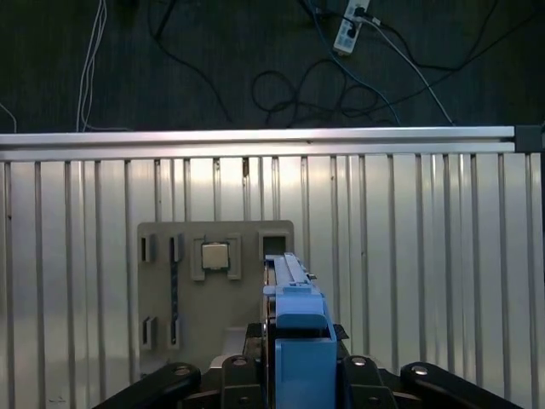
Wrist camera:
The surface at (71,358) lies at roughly 44.8 cm from the camera.
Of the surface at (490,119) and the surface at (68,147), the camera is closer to the surface at (68,147).
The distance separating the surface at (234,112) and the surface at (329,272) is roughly 97.1 cm.
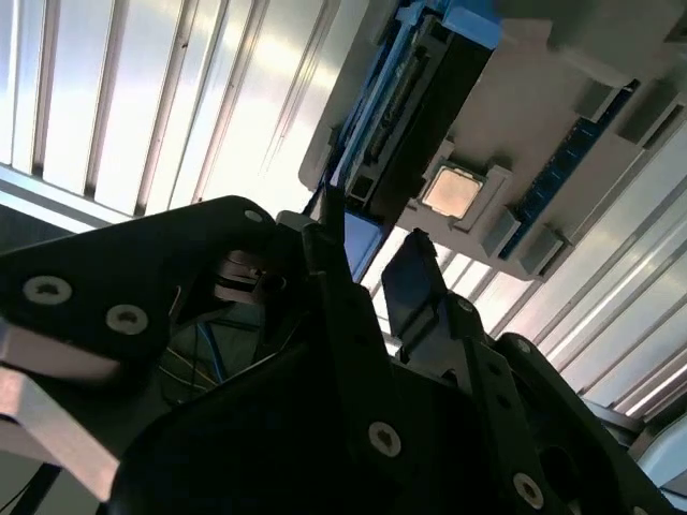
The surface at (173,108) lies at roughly 29.4 cm from the camera.
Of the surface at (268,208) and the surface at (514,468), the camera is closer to the surface at (514,468).
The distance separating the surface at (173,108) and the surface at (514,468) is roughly 30.0 cm.
